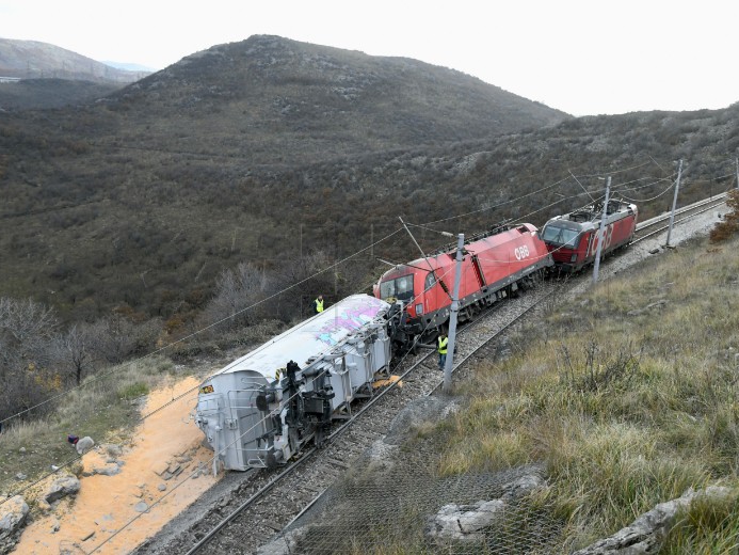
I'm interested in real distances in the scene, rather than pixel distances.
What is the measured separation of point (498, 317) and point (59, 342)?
17272mm

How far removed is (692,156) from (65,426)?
1792 inches

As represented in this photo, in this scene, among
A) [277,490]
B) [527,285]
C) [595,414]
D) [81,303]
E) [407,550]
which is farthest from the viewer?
[81,303]

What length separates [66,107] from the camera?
7889 cm

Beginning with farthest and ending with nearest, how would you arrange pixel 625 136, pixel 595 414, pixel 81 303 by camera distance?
1. pixel 625 136
2. pixel 81 303
3. pixel 595 414

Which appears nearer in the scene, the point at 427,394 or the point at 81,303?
the point at 427,394

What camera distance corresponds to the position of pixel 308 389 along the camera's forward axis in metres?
12.6

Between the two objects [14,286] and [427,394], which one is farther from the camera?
[14,286]

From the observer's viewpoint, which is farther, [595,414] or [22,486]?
[22,486]

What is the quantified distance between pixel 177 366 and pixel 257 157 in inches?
1989

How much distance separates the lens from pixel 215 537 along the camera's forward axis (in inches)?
407

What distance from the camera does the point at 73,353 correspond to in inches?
747

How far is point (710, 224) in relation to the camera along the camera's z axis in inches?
1152

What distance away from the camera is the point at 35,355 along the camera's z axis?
2082 cm

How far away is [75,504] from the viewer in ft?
38.0

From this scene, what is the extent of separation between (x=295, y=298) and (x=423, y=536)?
20149mm

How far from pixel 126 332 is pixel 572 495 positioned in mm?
22834

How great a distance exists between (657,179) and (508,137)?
59.4 feet

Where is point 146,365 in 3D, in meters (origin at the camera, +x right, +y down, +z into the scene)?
(-7.89, 3.11, 18.72)

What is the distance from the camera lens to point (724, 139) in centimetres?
4274

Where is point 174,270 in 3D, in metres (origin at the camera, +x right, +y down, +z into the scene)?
(-14.01, -0.50, 37.96)

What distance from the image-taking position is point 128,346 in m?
22.2

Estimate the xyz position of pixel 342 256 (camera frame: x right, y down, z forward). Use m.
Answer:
(-1.76, -1.37, 34.93)
